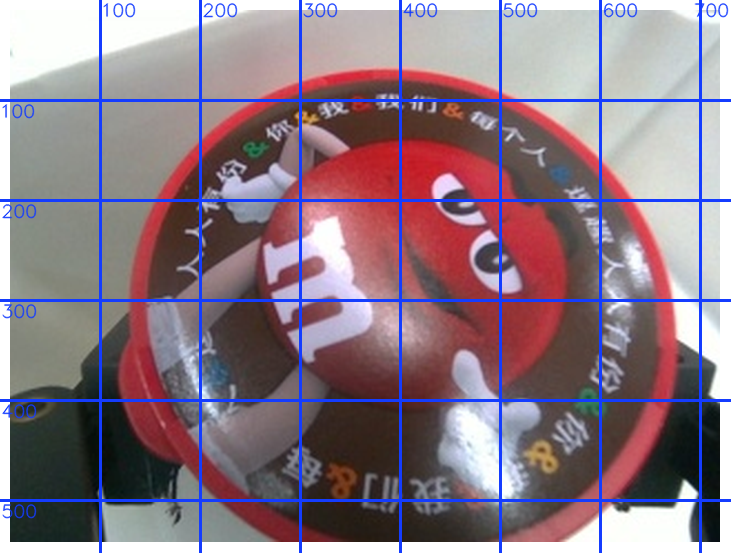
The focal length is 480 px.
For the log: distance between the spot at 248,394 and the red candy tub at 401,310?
0.7 inches.

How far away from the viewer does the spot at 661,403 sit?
2.0 inches.

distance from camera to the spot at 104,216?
3.3 inches.

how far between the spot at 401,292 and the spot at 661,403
1.1 inches.

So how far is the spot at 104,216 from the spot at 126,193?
0.3 inches.

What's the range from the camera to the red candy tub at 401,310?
2.0 inches.

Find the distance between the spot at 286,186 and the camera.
2.2 inches.

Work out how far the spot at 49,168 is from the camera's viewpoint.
2.7 inches.

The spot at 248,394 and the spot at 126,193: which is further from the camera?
The spot at 126,193.

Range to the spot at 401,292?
2.0 inches.

